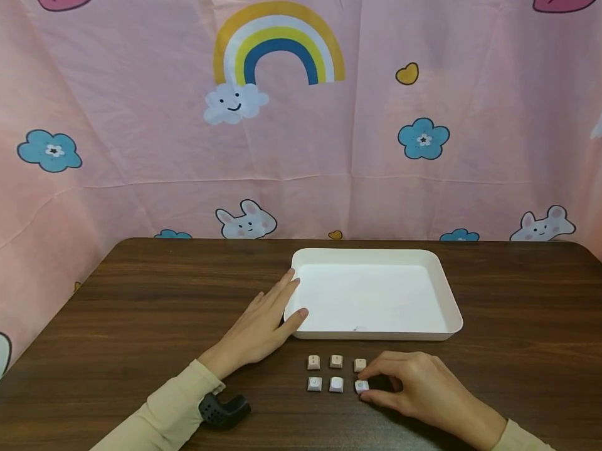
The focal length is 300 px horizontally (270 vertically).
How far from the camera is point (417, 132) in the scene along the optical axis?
487 mm

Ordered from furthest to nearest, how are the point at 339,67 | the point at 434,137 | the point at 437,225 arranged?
the point at 437,225 > the point at 434,137 > the point at 339,67

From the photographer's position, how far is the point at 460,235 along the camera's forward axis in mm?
620

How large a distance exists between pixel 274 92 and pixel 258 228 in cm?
30.2

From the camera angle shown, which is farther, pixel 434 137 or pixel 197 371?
pixel 434 137

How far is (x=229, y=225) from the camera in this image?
64.9 cm

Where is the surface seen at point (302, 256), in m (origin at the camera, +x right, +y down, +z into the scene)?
(0.003, 0.062, 0.555)

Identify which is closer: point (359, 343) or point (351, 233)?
point (359, 343)

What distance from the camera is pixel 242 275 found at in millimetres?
589

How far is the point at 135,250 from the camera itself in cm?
66.6

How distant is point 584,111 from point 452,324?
1.364 feet

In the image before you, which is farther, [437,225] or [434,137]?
[437,225]

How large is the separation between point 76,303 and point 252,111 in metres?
0.474

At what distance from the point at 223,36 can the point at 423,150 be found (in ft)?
1.162

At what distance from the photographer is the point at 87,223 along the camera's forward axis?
653 mm

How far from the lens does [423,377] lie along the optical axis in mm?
330

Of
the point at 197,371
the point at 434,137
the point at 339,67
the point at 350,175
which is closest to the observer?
the point at 197,371

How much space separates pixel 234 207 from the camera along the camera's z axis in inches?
24.32

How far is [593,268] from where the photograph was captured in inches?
21.53

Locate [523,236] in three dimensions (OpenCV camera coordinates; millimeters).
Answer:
(479, 26, 607)

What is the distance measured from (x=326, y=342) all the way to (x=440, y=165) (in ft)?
1.257

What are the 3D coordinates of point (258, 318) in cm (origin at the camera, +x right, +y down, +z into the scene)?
(-6.0, 14.7, 43.8)

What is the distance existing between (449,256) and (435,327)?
18.9 centimetres
